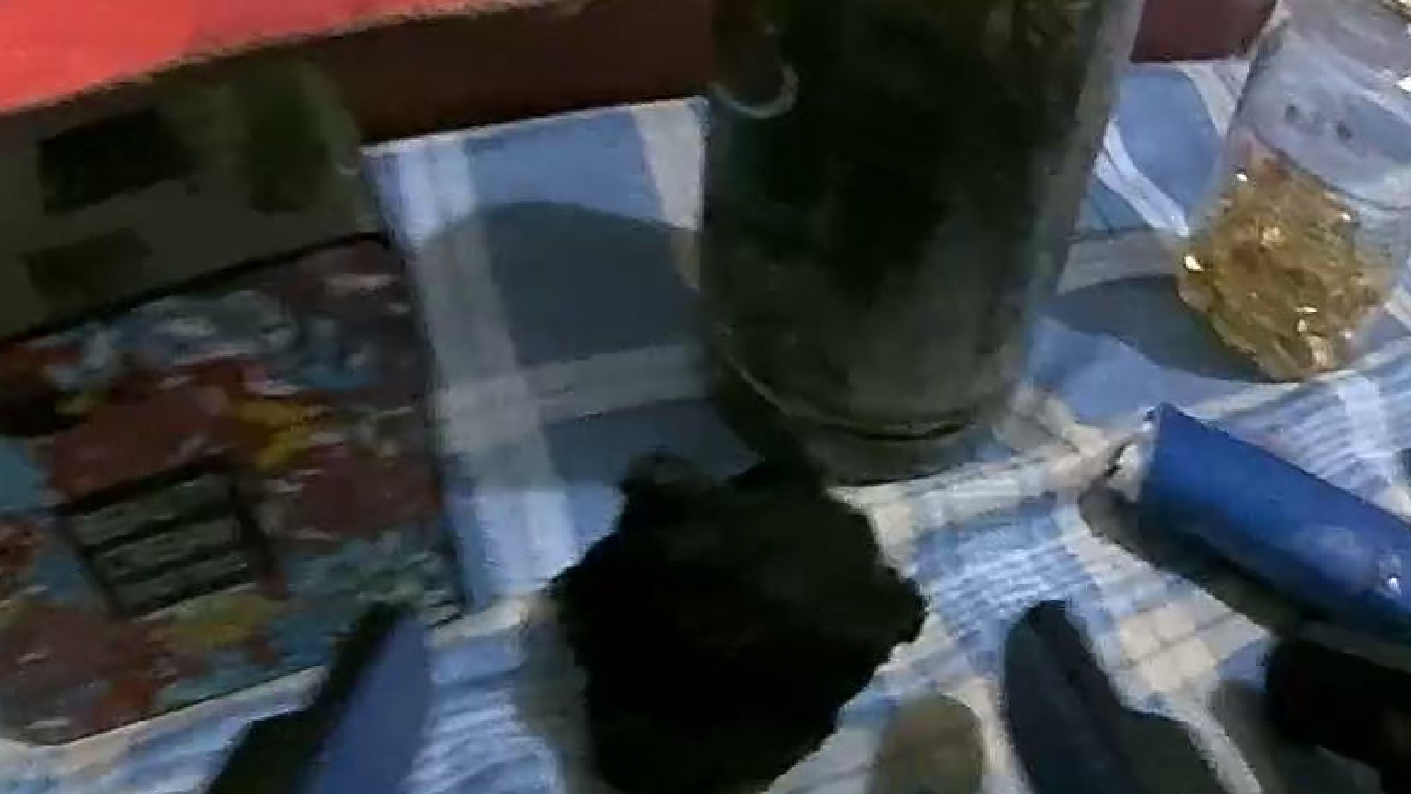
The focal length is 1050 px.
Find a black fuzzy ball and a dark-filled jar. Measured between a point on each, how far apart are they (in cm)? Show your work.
Black fuzzy ball: pixel (728, 641), depth: about 10.7 cm
Dark-filled jar: pixel (909, 120), depth: about 11.8 cm
Difference across the image: about 6.1 cm
Depth difference = 11.8 - 10.7 = 1.1 cm
Total distance = sqrt(difference across the image^2 + depth difference^2) = sqrt(6.1^2 + 1.1^2) = 6.2 cm
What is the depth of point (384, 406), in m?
0.108
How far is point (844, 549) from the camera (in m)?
0.114
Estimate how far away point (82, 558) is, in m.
0.100
